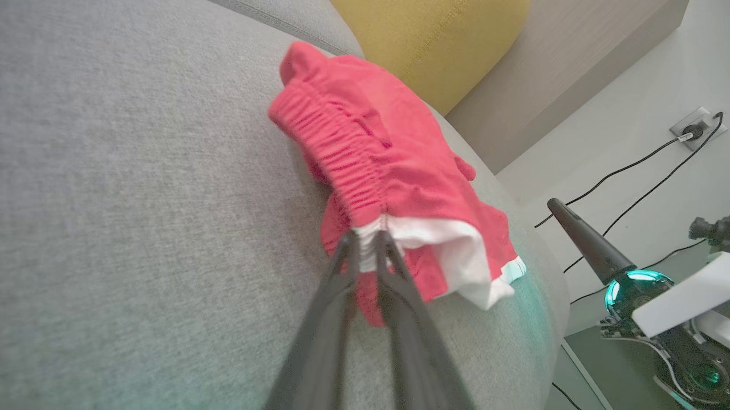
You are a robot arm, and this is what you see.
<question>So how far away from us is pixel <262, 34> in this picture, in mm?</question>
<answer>261 millimetres</answer>
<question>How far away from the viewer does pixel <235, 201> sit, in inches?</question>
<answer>4.9 inches</answer>
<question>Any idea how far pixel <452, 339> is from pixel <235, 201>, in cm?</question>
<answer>15.0 centimetres</answer>
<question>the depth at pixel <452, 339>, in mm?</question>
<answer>176 millimetres</answer>
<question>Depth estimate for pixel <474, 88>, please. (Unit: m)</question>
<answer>0.810 metres</answer>
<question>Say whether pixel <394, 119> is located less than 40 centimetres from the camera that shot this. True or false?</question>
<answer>true</answer>
